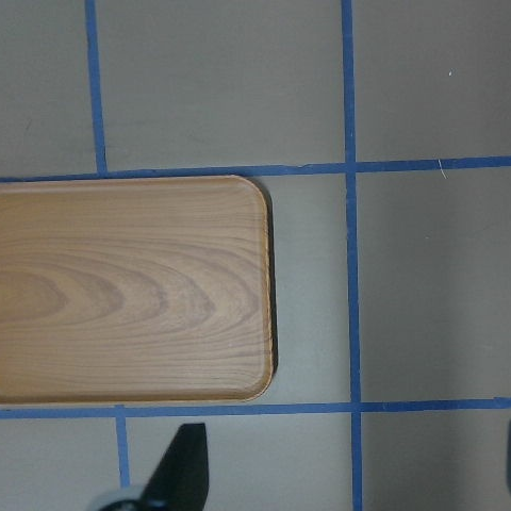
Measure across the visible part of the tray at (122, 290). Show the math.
Real span ≈ 22.5 cm
Edge pixels: (119, 180), (123, 401)
Span in pixels = √((123 − 119)² + (401 − 180)²) = 221 px
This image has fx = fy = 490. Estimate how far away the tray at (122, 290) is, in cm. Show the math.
Distance from the camera = focal length × real span ÷ span in pixels = 490 × 22.5 ÷ 221 = 49.9 cm
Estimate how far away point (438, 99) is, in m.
0.469
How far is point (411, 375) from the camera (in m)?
0.498
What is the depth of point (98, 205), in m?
0.488
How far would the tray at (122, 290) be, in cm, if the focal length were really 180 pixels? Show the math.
Distance from the camera = focal length × real span ÷ span in pixels = 180 × 22.5 ÷ 221 = 18.3 cm
